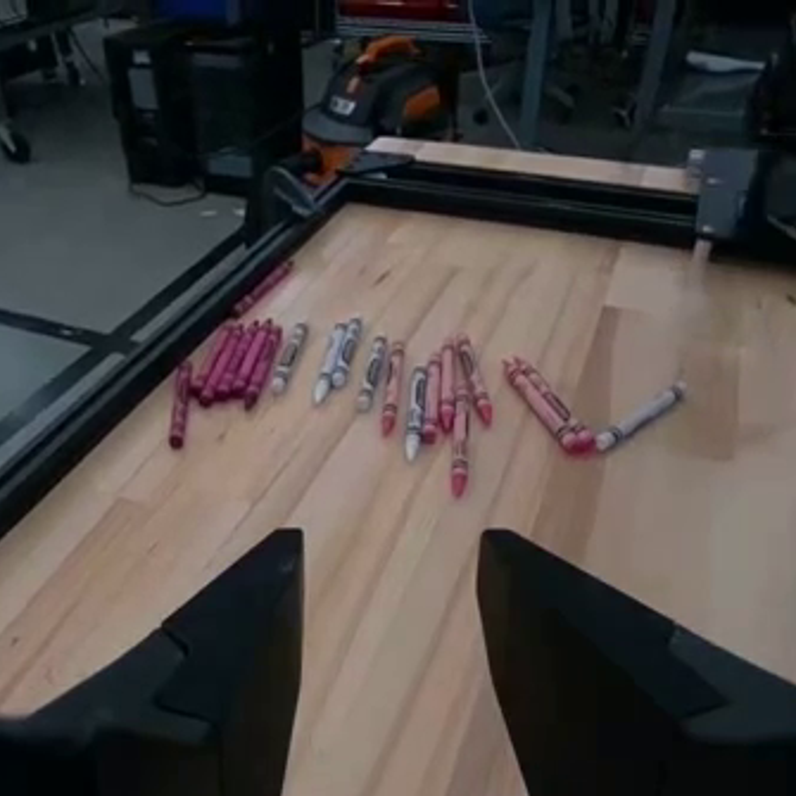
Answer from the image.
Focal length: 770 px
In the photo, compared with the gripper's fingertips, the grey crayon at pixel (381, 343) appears higher.
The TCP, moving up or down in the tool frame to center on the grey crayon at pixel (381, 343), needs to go 6.4 centimetres down.
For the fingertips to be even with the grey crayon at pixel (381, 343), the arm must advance 41.3 centimetres.
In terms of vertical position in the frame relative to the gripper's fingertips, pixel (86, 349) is further up.
